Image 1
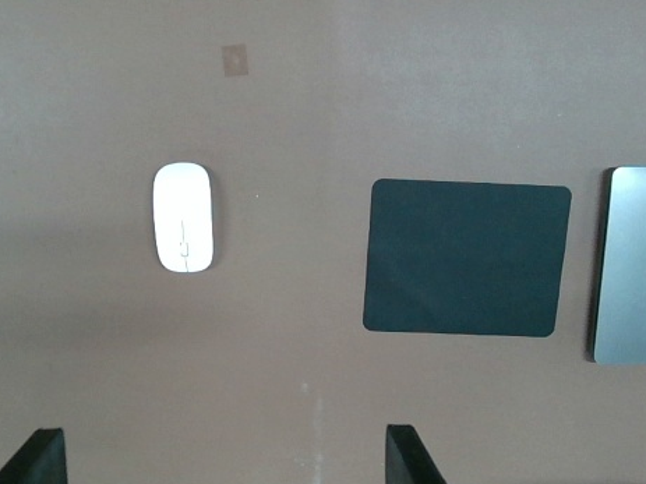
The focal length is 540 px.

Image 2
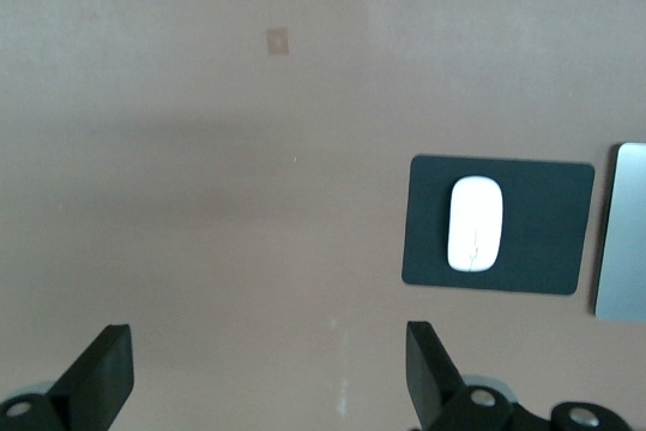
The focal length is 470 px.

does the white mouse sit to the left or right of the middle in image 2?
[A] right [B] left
A
